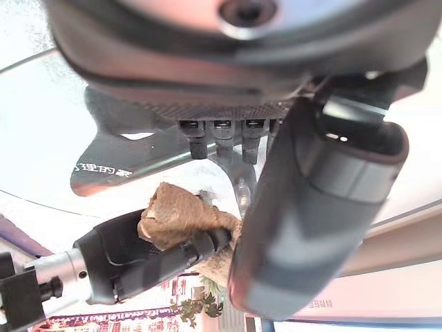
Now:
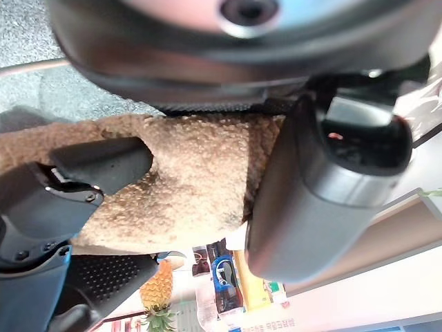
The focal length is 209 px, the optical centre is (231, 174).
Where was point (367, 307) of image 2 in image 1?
[414, 299]
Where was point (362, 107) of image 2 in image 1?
moved
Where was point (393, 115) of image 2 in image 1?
on the gripper
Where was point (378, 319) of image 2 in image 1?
[426, 312]
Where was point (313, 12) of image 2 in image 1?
on the gripper
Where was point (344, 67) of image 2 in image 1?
on the gripper
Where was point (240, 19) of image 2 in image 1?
on the gripper
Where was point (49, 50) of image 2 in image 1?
hidden
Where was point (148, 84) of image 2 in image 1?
on the gripper
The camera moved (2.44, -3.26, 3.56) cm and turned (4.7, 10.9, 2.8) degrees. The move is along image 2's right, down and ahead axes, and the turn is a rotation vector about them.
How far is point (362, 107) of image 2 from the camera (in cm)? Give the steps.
In image 1: it moved, so can't triangulate
Estimated depth: about 5.1 cm
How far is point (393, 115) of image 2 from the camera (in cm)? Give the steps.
In image 1: it moves with the camera, so can't triangulate
Estimated depth: about 5.6 cm
